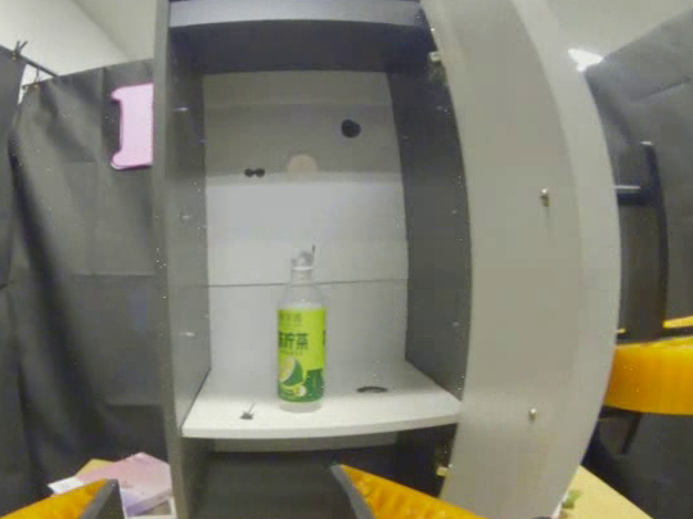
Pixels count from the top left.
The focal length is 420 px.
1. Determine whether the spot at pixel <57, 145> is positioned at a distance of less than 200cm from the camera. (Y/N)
Y
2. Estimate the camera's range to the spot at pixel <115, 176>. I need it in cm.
104.4cm
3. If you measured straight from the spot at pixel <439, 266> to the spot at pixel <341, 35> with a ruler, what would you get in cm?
43.5cm
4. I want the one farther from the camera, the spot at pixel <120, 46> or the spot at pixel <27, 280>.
The spot at pixel <120, 46>
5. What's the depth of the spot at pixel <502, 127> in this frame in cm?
41.3cm
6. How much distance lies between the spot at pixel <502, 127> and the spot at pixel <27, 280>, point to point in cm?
119.8cm
